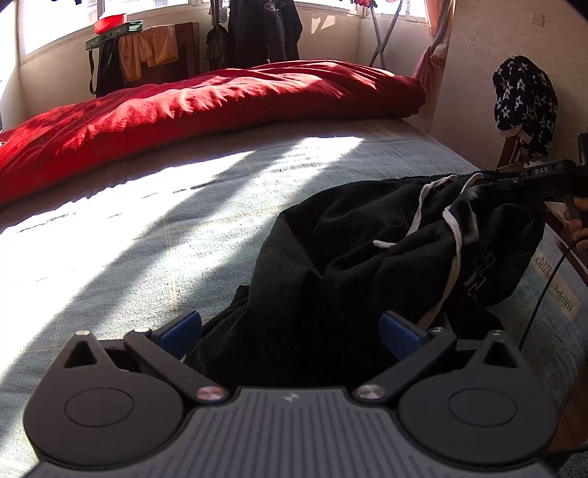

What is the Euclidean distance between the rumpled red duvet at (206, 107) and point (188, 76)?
It's about 122.3 centimetres.
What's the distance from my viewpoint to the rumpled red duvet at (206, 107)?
Looks like 54.1 centimetres.
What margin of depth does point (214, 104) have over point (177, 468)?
Depth difference is 51.4 centimetres.
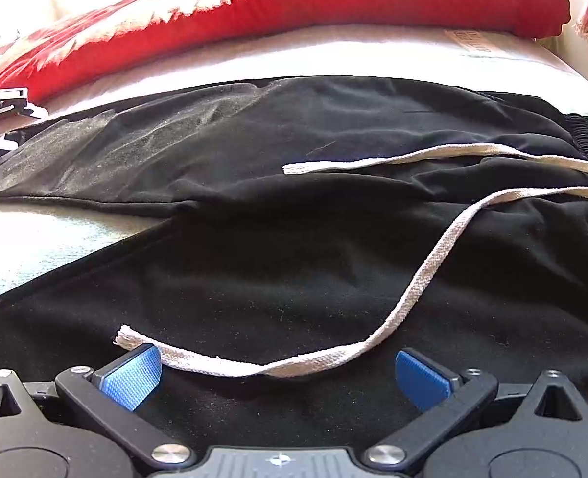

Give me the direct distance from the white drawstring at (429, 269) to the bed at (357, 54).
38.9 centimetres or so.
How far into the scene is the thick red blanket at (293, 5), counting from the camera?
53.7 centimetres.
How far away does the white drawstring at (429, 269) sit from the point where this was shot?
It's 19.0 centimetres away.
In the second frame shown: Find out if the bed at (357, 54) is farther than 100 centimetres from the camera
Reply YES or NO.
NO
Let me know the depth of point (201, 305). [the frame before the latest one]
Depth: 26.7 centimetres.
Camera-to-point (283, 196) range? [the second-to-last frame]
Estimated at 41.5 centimetres.
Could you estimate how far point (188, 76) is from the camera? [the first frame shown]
Close to 139.0 centimetres.
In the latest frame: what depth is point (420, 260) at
Point (420, 260) sits about 20.1 centimetres away.
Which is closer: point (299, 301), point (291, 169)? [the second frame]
Point (299, 301).
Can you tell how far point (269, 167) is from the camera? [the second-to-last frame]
It's 48.2 centimetres away.
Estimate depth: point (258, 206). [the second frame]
The depth is 22.7 centimetres.
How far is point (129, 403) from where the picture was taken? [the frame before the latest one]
5.0 centimetres from the camera.
